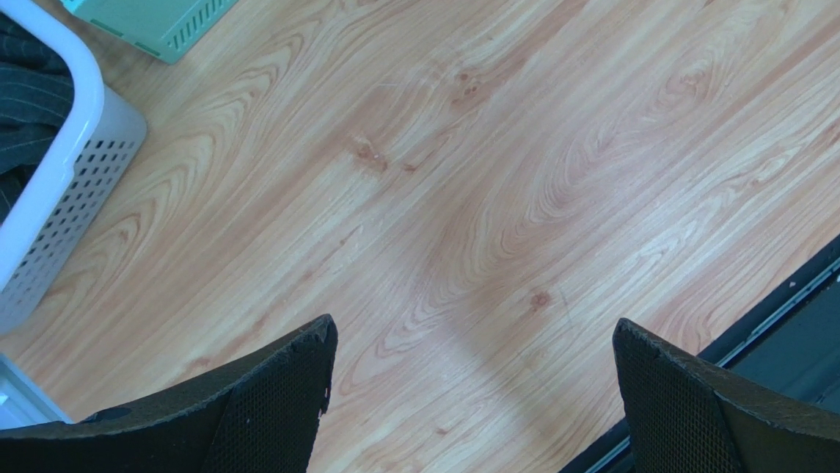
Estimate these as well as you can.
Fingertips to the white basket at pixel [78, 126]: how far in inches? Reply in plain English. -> Looks like 10.1 in.
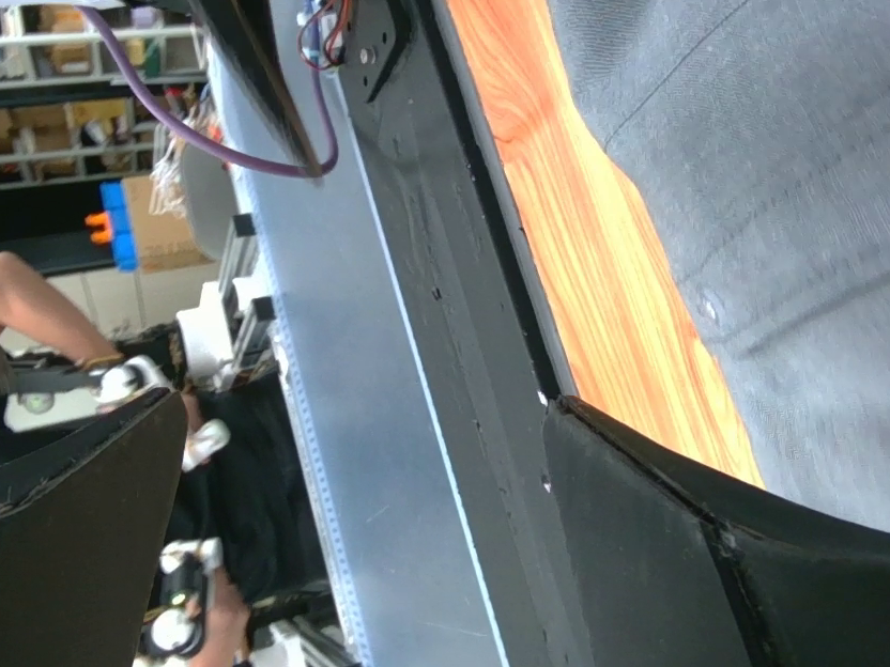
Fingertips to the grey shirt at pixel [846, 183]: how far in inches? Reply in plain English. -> Looks like 4.4 in.
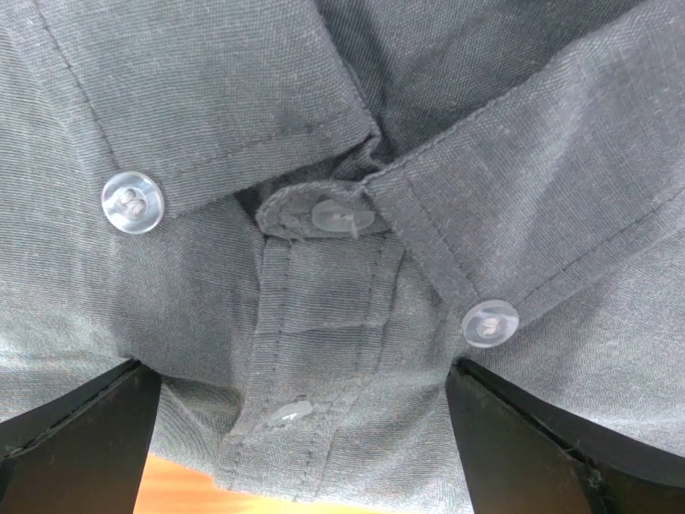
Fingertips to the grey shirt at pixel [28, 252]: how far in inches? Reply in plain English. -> Looks like 2.9 in.
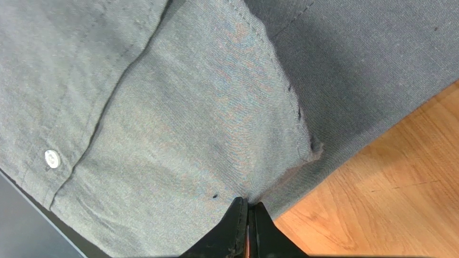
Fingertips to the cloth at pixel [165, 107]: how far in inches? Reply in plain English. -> Looks like 2.7 in.
